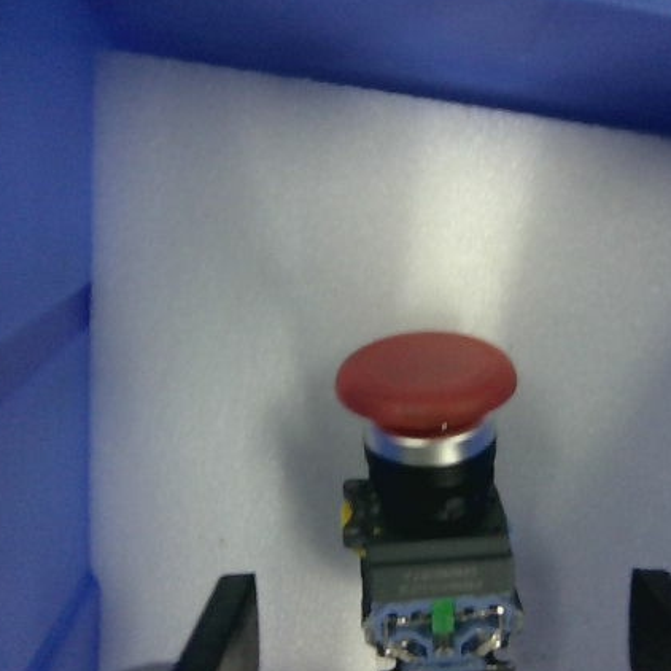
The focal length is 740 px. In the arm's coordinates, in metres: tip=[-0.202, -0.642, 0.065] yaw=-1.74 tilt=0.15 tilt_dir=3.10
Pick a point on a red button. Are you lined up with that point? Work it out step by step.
Red button: pixel (420, 383)
Where the gripper would land: (439, 591)
Offset right in the picture ≈ -0.003 m
Offset up in the picture ≈ 0.046 m
Picture right, in the arm's axes = (cos(yaw), sin(yaw)) = (cos(-1.74), sin(-1.74)) = (-0.168, -0.986)
Picture up, in the arm's axes = (-sin(yaw), cos(yaw)) = (0.986, -0.168)
Move = offset right × picture right + offset up × picture up = -0.003 × (-0.168, -0.986) + 0.046 × (0.986, -0.168) = (0.046, -0.005) m
Target = tip + move = (-0.202, -0.642) + (0.046, -0.005) = (-0.156, -0.647) m
Distance to move = √(0.046² + (-0.005)²) = 0.046 m
Lined up (within 0.02 m)? 0.046 ≥ 0.02, so no
